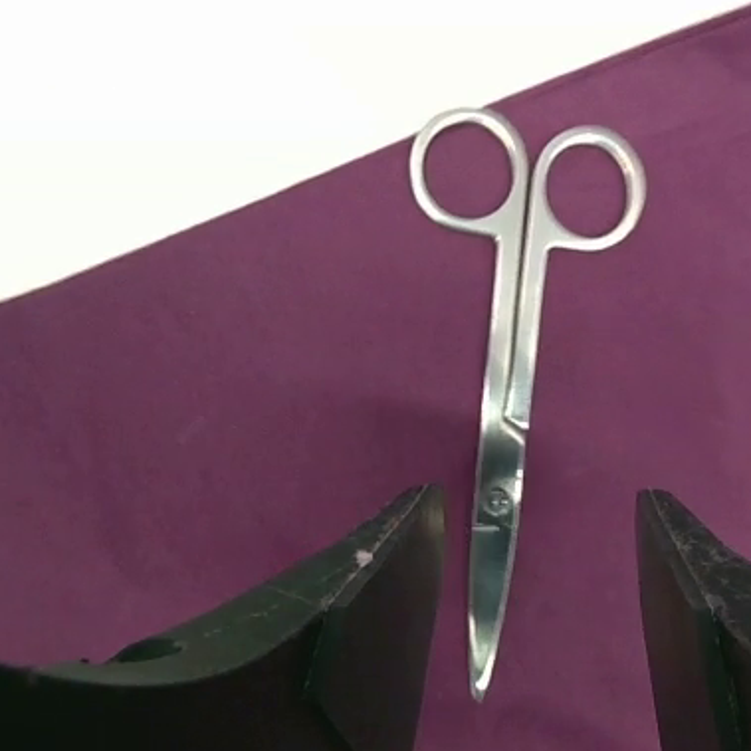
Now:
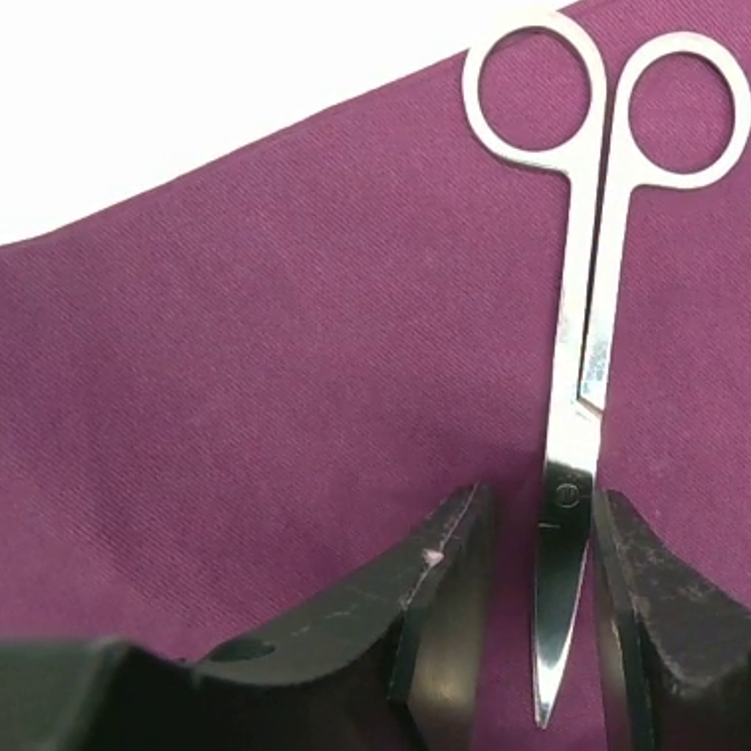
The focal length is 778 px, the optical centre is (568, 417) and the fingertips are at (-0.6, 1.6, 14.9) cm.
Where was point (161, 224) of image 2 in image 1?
[153, 275]
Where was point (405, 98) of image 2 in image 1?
[362, 174]
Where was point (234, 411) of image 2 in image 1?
[214, 431]
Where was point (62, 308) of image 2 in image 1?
[69, 347]
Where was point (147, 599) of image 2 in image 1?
[140, 593]
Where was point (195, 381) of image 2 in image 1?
[181, 406]
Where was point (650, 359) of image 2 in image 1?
[565, 387]
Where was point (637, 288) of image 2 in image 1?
[553, 329]
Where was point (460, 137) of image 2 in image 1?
[407, 207]
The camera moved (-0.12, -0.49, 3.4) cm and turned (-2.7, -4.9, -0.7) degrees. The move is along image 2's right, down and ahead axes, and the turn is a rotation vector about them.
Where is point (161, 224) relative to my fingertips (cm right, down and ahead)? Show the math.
Same point in image 1: (153, 275)
Lens distortion: small
Without the rotation = (153, 275) rotated by (2.7, 4.9, 0.7) degrees = (233, 239)
Disparity in x = 233 - 161 = 72 px
Pixels from centre = 233 - 568 = -335 px
Depth = (focal length × move right - pixels from centre × move ahead) / disparity = (778 × (-0.12) - (-335) × 3.4) / 72 = (-93.36 - (-1139)) / 72 = 1045.64 / 72 = 14.5 cm
Right of the camera = (x - centre x) × depth / focal length = (161 - 568) × 14.5 / 778 = -7.6 cm
Down from the camera = (y - centre y) × depth / focal length = (224 - 417) × 14.5 / 778 = -3.6 cm
Offset = (right, down, depth) - fingertips = (-7.6, -3.6, 14.5) - (-0.6, 1.6, 14.9) = (-7.0, -5.2, -0.4) cm
Between the fingers? no
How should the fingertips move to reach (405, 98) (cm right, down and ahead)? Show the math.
Same point in image 1: (362, 174)
Lens distortion: small
Without the rotation = (362, 174) rotated by (2.7, 4.9, 0.7) degrees = (432, 136)
Disparity in y = 136 - 98 = 38 px
Pixels from centre = 136 - 417 = -281 px
Depth = (focal length × move down - pixels from centre × move ahead) / disparity = (778 × (-0.49) - (-281) × 3.4) / 38 = (-381.22 - (-955.4)) / 38 = 574.18 / 38 = 15.1 cm
Right of the camera = (x - centre x) × depth / focal length = (405 - 568) × 15.1 / 778 = -3.2 cm
Down from the camera = (y - centre y) × depth / focal length = (98 - 417) × 15.1 / 778 = -6.2 cm
Offset = (right, down, depth) - fingertips = (-3.2, -6.2, 15.1) - (-0.6, 1.6, 14.9) = (-2.6, -7.8, 0.2) cm
Between the fingers? no
